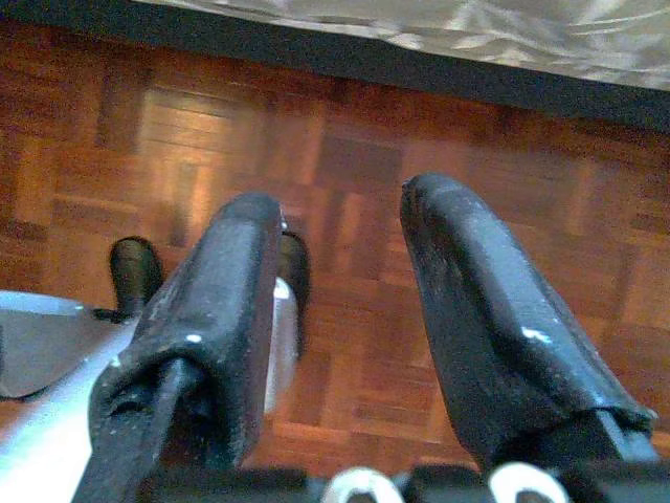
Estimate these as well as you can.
Which of point (x=83, y=201) or point (x=433, y=38) is the shorter distance from the camera? point (x=433, y=38)
Camera-wise, point (x=253, y=200) or point (x=196, y=127), which is closer? point (x=253, y=200)
Estimate how far from the lens point (x=231, y=91) is. I need it in centimeters. Leave out the unit. 63.4
depth from camera for point (x=460, y=35)
I need it in centimeters. Leave out the unit. 38.0
Let me know the depth of point (x=340, y=190). I need it in centimeters. Leave out the unit. 65.6
